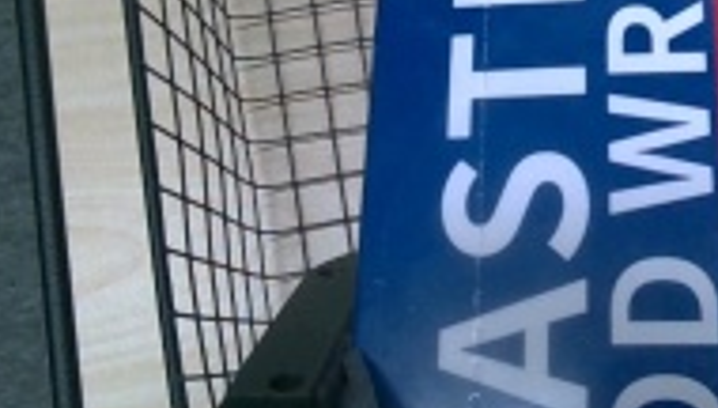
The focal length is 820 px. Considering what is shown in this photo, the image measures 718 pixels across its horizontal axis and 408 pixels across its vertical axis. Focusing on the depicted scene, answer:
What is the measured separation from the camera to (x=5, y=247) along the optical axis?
971 millimetres

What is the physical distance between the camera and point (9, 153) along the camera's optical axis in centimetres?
98.6

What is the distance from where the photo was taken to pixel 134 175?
253 millimetres

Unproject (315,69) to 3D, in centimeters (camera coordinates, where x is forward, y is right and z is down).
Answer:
(25.0, -1.1, -3.9)

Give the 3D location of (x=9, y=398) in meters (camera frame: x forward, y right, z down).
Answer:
(0.949, -0.368, 0.211)

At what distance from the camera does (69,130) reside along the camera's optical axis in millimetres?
259

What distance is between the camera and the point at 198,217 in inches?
9.74

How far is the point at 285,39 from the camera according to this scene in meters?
0.253

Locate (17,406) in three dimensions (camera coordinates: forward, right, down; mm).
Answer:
(947, -360, 219)

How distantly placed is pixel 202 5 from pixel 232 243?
70 mm

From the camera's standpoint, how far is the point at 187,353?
0.783 ft

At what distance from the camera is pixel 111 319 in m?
0.246

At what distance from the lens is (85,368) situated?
0.245 metres
